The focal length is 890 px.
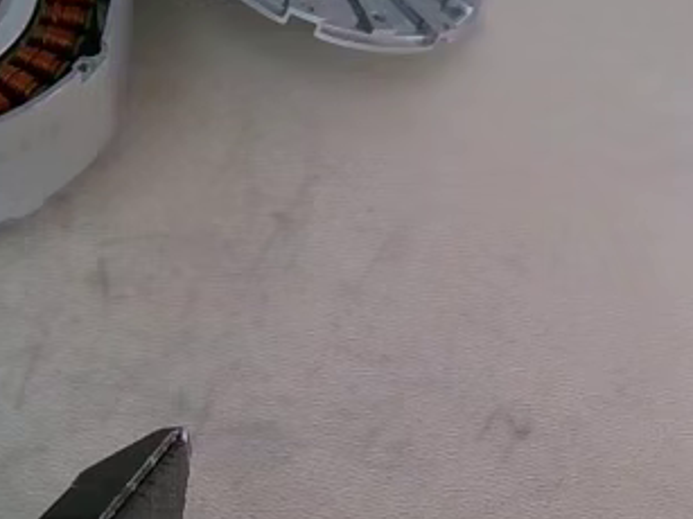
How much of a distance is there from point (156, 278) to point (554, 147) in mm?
91

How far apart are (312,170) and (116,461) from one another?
9.8 centimetres

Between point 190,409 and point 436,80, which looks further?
point 436,80

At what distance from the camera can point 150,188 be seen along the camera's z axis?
172 mm

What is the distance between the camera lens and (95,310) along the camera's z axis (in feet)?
0.51

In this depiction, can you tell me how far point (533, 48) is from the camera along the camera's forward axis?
21.1 cm

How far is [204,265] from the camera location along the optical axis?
16.4cm

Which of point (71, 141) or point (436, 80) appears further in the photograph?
point (436, 80)

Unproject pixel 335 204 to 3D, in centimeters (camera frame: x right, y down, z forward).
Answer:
(-0.2, -1.1, 17.7)

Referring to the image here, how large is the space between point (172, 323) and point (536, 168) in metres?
0.09

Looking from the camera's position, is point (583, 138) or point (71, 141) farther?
point (583, 138)

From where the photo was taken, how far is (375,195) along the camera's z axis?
0.18 m

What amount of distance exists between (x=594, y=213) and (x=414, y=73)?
0.05m

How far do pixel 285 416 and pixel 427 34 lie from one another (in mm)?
92

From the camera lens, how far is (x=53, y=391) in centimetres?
14.6

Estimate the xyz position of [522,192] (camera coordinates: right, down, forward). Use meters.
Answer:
(0.037, -0.014, 0.187)

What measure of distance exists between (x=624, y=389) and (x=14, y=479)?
11.0 centimetres

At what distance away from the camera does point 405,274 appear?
0.17 metres

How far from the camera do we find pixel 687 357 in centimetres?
17.6

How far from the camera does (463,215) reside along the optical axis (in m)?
0.18

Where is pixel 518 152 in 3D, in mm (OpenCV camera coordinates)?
(37, -23, 192)
